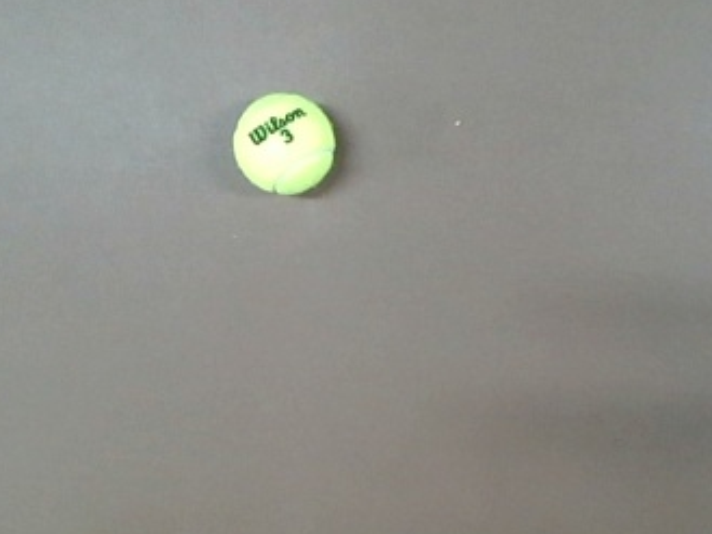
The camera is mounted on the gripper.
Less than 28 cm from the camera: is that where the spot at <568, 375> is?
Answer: No
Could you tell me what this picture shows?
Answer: A single bright yellow-green tennis ball with black lettering rests on a plain grey surface.
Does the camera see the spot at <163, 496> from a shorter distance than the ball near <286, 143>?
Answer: No
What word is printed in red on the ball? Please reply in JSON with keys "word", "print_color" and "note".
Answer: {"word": "Wilson", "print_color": "black", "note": "The printing is black, not red."}
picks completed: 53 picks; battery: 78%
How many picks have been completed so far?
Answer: 53 picks
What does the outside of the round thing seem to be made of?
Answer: Fuzzy felt
